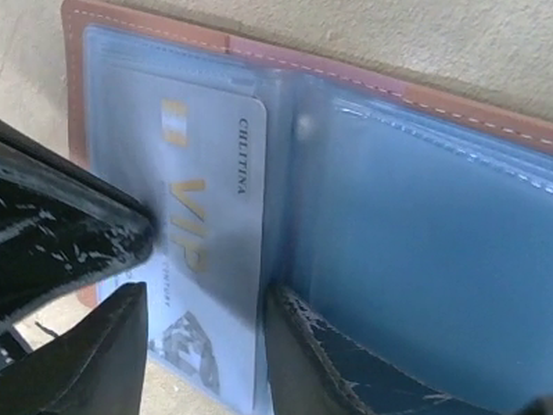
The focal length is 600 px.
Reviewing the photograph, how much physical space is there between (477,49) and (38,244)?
0.327ft

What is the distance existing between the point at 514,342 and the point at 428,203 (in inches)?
1.16

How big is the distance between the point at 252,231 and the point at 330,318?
0.03m

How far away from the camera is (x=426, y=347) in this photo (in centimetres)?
12.6

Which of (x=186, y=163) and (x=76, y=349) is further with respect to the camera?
(x=186, y=163)

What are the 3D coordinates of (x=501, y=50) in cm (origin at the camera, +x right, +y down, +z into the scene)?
(3.8, -2.7, 10.6)

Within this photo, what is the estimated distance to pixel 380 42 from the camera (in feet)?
0.39

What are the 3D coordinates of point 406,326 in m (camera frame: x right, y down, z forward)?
(0.026, 0.024, 0.128)

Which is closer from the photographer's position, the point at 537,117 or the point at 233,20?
the point at 537,117

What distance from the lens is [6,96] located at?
20.6cm

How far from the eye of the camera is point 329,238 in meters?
0.13

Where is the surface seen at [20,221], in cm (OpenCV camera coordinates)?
(-5.6, 0.3, 12.7)

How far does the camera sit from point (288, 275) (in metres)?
0.14

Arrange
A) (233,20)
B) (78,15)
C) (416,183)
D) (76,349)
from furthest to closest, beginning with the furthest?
(78,15), (233,20), (416,183), (76,349)

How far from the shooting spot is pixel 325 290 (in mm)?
139

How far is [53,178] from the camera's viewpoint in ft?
0.41

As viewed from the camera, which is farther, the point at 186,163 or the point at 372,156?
the point at 186,163

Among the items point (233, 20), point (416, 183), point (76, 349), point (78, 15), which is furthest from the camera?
point (78, 15)

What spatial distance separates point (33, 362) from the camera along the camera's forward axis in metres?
0.09

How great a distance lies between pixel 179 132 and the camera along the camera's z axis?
145 mm

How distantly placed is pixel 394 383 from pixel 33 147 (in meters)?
0.09

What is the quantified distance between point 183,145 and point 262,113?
2.6 centimetres
